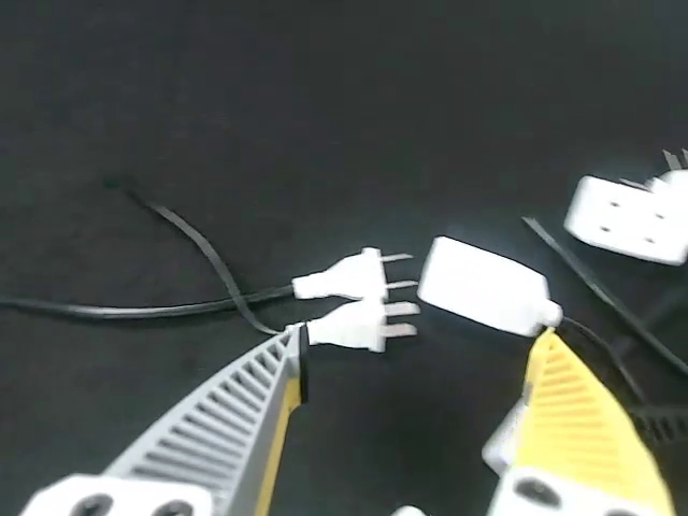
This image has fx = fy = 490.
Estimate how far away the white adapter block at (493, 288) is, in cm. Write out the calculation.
Real size ≈ 3.2 cm
Endpoints: (481, 324), (505, 257)
Apparent size = √((505 - 481)² + (324 - 257)²) = 71 px
Depth = focal length × real size / apparent size = 490 × 3.2 / 71 = 22.1 cm
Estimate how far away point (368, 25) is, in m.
0.30
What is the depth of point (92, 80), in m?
0.27
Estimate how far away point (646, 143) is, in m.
0.28
